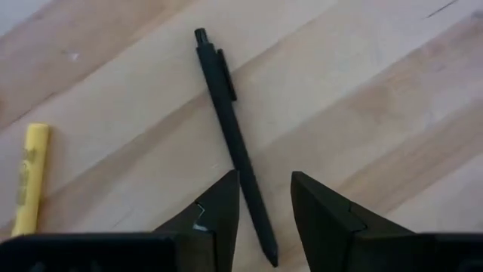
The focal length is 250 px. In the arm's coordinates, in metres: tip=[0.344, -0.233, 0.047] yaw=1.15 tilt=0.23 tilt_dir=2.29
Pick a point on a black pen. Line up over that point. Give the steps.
Black pen: at (235, 136)
Going straight down, the gripper lands at: (252, 157)
Gap right in the image ≈ -0.011 m
Gap up in the image ≈ 0.015 m
Image right, in the arm's axes = (cos(yaw), sin(yaw)) = (cos(1.15), sin(1.15)) = (0.408, 0.913)
Image up, in the arm's axes = (-sin(yaw), cos(yaw)) = (-0.913, 0.408)
Move = gap right × image right + gap up × image up = -0.011 × (0.408, 0.913) + 0.015 × (-0.913, 0.408) = (-0.018, -0.004) m
Target = tip + move = (0.344, -0.233) + (-0.018, -0.004) = (0.326, -0.237) m
Length of the move = √((-0.018)² + (-0.004)²) = 0.018 m
Lined up before the move (within 0.02 m)? 0.018 < 0.02, so yes
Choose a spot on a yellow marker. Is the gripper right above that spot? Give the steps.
Yellow marker: at (32, 177)
Going straight down, the gripper lands at: (252, 157)
Gap right in the image ≈ -0.140 m
Gap up in the image ≈ -0.011 m
Image right, in the arm's axes = (cos(yaw), sin(yaw)) = (cos(1.15), sin(1.15)) = (0.408, 0.913)
Image up, in the arm's axes = (-sin(yaw), cos(yaw)) = (-0.913, 0.408)
Move = gap right × image right + gap up × image up = -0.140 × (0.408, 0.913) + (-0.011) × (-0.913, 0.408) = (-0.047, -0.132) m
Target = tip + move = (0.344, -0.233) + (-0.047, -0.132) = (0.297, -0.365) m
Length of the move = √((-0.047)² + (-0.132)²) = 0.140 m
Lined up (within 0.02 m)? 0.140 ≥ 0.02, so no
